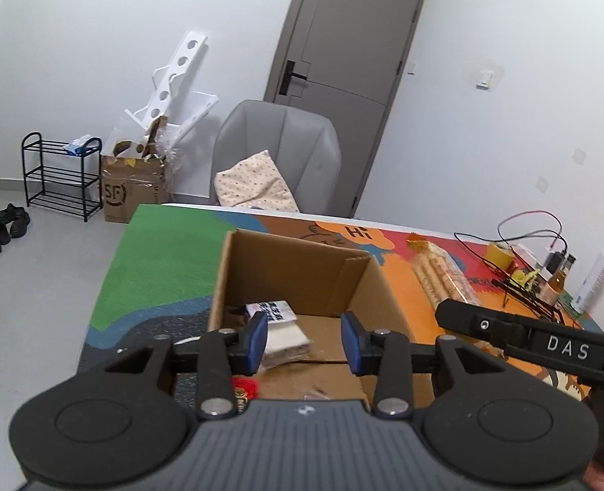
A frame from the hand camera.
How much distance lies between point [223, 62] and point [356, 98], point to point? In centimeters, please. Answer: ~92.8 cm
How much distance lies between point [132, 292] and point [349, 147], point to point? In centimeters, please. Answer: ~201.1 cm
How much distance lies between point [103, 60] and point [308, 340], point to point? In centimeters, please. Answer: ~208.5 cm
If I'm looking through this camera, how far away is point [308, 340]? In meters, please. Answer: ~0.292 m
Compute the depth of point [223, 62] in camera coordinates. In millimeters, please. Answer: ~1588 mm
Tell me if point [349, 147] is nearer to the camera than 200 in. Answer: yes
